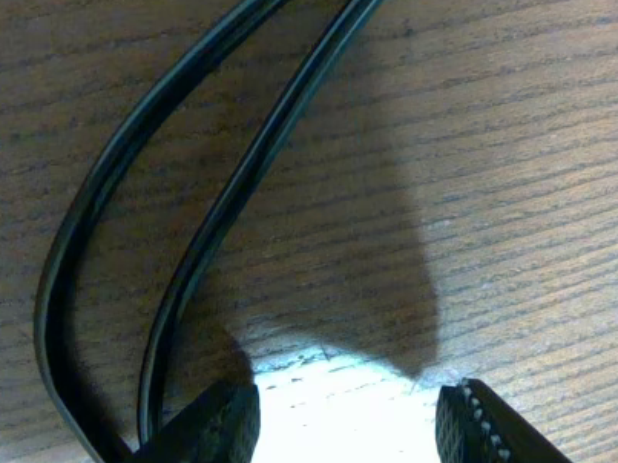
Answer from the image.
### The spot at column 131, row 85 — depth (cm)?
7.9 centimeters.

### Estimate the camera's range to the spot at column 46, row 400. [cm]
9.1 centimeters.

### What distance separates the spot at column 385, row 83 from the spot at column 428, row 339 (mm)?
52 millimeters.

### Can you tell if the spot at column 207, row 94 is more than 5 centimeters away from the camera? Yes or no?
Yes.

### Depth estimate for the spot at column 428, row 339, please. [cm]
10.2 centimeters.

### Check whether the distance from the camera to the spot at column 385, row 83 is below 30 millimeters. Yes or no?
No.

